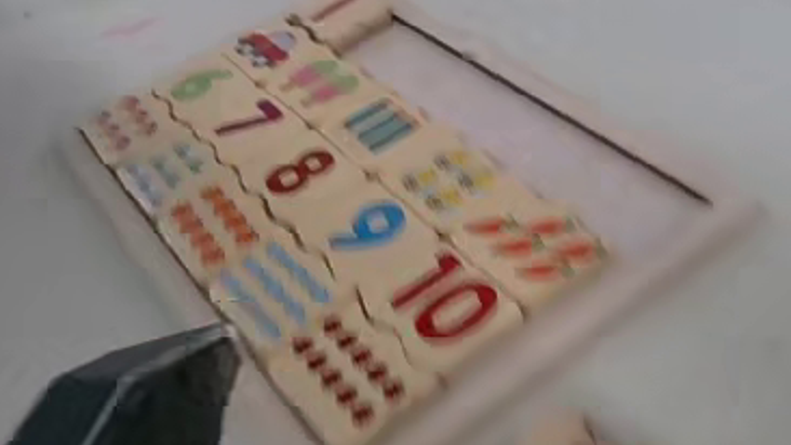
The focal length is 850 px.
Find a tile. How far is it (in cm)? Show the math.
Position in the image: (344, 376)
Endpoints: (300, 415), (394, 339)
Size in the image = √((394 − 300)² + (415 − 339)²) = 121 px
Physical size ≈ 2.8 cm
Distance = focal length × physical size ÷ size in the image = 850 × 2.8 ÷ 121 = 19.7 cm
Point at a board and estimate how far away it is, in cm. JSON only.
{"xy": [422, 195], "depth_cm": 23.1}
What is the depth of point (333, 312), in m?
0.208
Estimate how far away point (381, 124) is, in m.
0.257
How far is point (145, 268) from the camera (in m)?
0.238
